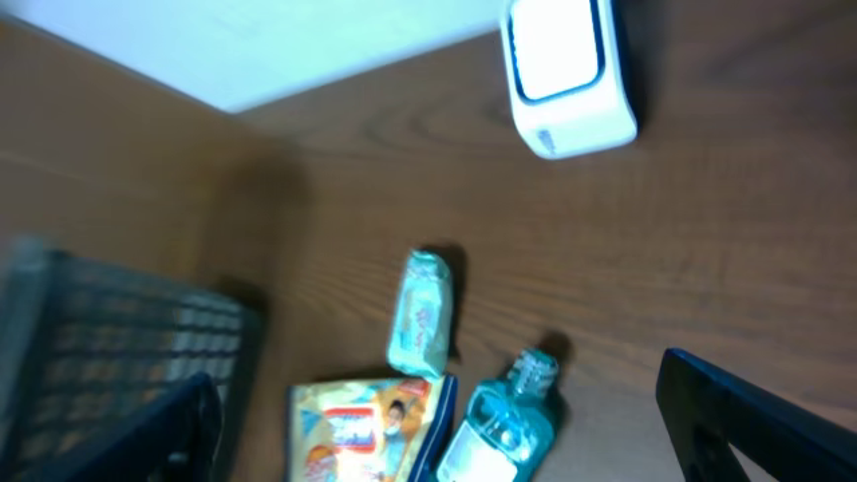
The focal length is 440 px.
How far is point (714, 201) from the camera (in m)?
0.308
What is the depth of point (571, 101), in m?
0.321
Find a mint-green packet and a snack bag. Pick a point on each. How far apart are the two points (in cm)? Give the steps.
Mint-green packet: pixel (418, 348), depth ≈ 40.5 cm
Snack bag: pixel (367, 429), depth ≈ 41.7 cm
Gap in the image plane ≈ 9.5 cm
Depth gap = 41.7 − 40.5 = 1.2 cm
Distance = √(gap in the image plane² + depth gap²) = √(9.5² + 1.2²) = 9.6 cm
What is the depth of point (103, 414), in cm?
47.3
